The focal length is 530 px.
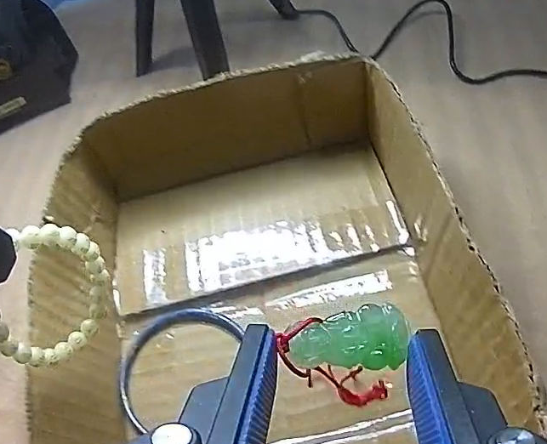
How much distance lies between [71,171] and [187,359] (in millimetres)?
113

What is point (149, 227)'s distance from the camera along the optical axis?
0.29 m

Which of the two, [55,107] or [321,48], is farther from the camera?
[55,107]

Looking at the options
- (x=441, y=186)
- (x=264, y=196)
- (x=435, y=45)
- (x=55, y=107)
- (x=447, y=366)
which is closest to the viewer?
(x=447, y=366)

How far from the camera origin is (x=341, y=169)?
11.28 inches

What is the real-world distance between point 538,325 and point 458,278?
5.9 cm

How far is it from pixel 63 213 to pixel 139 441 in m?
0.19

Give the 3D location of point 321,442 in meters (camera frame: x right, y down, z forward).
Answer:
(0.019, 0.094, 0.208)

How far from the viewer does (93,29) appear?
454 mm

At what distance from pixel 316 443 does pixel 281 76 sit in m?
0.18

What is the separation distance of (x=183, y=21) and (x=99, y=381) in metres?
0.32

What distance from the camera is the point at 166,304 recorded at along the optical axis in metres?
0.26

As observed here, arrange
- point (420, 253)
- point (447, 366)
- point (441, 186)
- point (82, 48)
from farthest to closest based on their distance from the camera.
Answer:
point (82, 48) → point (420, 253) → point (441, 186) → point (447, 366)

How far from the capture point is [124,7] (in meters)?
0.46

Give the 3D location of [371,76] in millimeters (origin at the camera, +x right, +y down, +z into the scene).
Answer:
(49, -74, 256)

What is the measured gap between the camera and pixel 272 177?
29.5cm

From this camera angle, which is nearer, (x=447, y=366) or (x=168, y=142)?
(x=447, y=366)

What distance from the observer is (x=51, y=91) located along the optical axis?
0.38 meters

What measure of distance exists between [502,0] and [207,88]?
261mm

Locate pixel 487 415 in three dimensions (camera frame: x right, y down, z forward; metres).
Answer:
(0.038, 0.036, 0.085)

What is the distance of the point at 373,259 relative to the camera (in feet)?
0.83

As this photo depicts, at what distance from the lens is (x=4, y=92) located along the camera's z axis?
1.202ft

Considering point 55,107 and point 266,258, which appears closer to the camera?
point 266,258
